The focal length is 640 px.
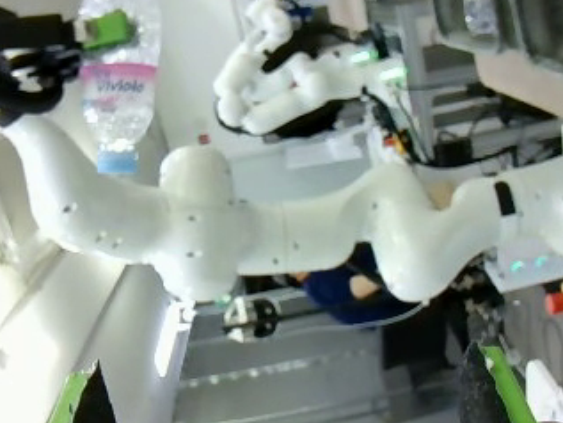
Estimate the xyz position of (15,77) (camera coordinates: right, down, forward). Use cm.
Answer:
(-22.0, -11.1, 50.0)

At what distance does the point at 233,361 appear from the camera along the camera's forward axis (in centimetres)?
513.3

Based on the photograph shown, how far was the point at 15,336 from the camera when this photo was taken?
9.441ft

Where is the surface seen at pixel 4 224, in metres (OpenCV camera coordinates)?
(-1.405, 0.071, 3.099)

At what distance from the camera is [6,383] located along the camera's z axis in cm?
266.8

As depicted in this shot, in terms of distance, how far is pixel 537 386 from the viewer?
118.7cm

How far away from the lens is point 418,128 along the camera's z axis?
2.523 m

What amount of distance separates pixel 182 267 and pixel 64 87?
0.410 meters

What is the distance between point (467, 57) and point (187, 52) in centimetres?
383.2

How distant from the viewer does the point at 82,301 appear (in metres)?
3.801

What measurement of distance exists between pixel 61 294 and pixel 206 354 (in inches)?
78.22

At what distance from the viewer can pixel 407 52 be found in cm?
239.4

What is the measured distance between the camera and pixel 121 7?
1.595 feet

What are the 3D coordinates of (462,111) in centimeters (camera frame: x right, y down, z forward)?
(80.3, -44.1, 278.0)

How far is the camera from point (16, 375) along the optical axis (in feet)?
9.128
